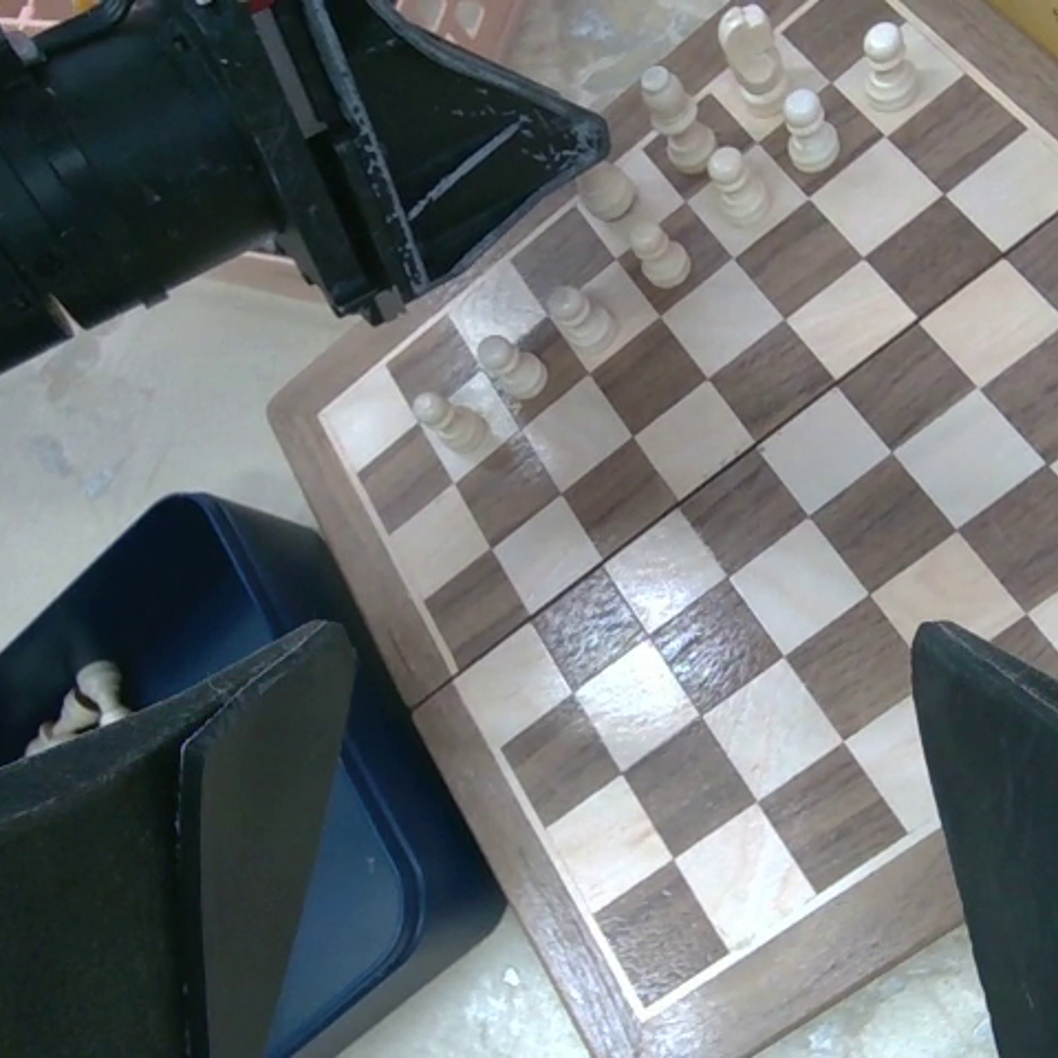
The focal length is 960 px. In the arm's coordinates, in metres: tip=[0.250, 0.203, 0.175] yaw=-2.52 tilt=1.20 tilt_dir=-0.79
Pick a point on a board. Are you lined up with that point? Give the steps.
Board: at (988, 406)
Spot straight below the gripper: (818, 718)
Offset right in the image ≈ 0.054 m
Offset up in the image ≈ 0.087 m
Image right, in the arm's axes = (cos(yaw), sin(yaw)) = (cos(-2.52), sin(-2.52)) = (-0.813, -0.582)
Image up, in the arm's axes = (-sin(yaw), cos(yaw)) = (0.582, -0.813)
Move = offset right × image right + offset up × image up = 0.054 × (-0.813, -0.582) + 0.087 × (0.582, -0.813) = (0.007, -0.102) m
Goal = tip + move = (0.250, 0.203) + (0.007, -0.102) = (0.257, 0.101) m
Distance to move = √(0.007² + (-0.102)²) = 0.102 m
Lined up (within 0.02 m)? 0.102 ≥ 0.02, so no
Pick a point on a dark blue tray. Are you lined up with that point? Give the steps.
Dark blue tray: at (190, 627)
Spot straight below the gripper: (818, 718)
Offset right in the image ≈ -0.261 m
Offset up in the image ≈ 0.047 m
Image right, in the arm's axes = (cos(yaw), sin(yaw)) = (cos(-2.52), sin(-2.52)) = (-0.813, -0.582)
Image up, in the arm's axes = (-sin(yaw), cos(yaw)) = (0.582, -0.813)
Move = offset right × image right + offset up × image up = -0.261 × (-0.813, -0.582) + 0.047 × (0.582, -0.813) = (0.240, 0.114) m
Goal = tip + move = (0.250, 0.203) + (0.240, 0.114) = (0.490, 0.317) m
Distance to move = √(0.240² + 0.114²) = 0.266 m
Lined up (within 0.02 m)? 0.266 ≥ 0.02, so no
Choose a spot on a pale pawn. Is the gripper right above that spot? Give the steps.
Pale pawn: at (812, 133)
Spot straight below the gripper: (818, 718)
Offset right in the image ≈ 0.012 m
Offset up in the image ≈ 0.177 m
Image right, in the arm's axes = (cos(yaw), sin(yaw)) = (cos(-2.52), sin(-2.52)) = (-0.813, -0.582)
Image up, in the arm's axes = (-sin(yaw), cos(yaw)) = (0.582, -0.813)
Move = offset right × image right + offset up × image up = 0.012 × (-0.813, -0.582) + 0.177 × (0.582, -0.813) = (0.093, -0.151) m
Goal = tip + move = (0.250, 0.203) + (0.093, -0.151) = (0.343, 0.052) m
Distance to move = √(0.093² + (-0.151)²) = 0.177 m
Lined up (within 0.02 m)? 0.177 ≥ 0.02, so no
